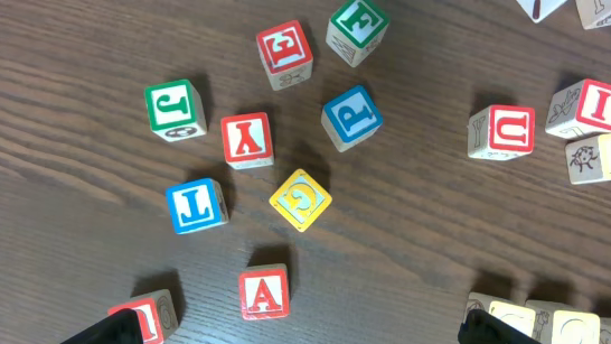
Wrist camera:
Input: If objects are stored in an array ordered by image column, with index 0 at the left, which gets the last index: the cube at (195, 197) or the block at (351, 118)?
Output: The block.
Input: Someone sharing the camera's viewpoint is told to glance toward the cube at (195, 197). With 12 o'clock straight ahead, should they glance nearer 3 o'clock or 9 o'clock?
Output: 9 o'clock.
Input: With y growing downward, would a filter keeping objects whose y is greater than the y of the cube at (195, 197) keep the block at (351, 118)?
Output: No.
